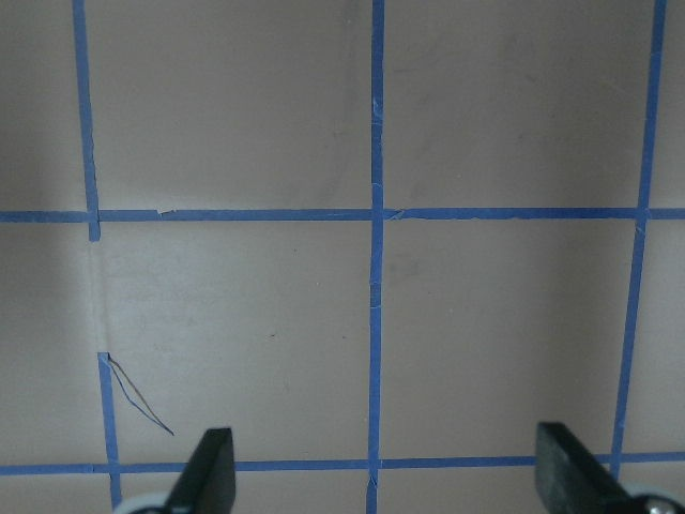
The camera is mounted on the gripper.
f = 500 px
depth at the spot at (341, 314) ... 453 millimeters.
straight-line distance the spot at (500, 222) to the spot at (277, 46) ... 243 millimeters.
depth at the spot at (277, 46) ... 411 millimeters.
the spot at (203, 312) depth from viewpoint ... 448 millimeters.
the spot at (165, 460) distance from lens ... 472 millimeters.
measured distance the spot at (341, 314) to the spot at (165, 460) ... 220 millimeters.
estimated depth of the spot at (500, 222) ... 443 millimeters.
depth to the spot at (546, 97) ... 426 millimeters.
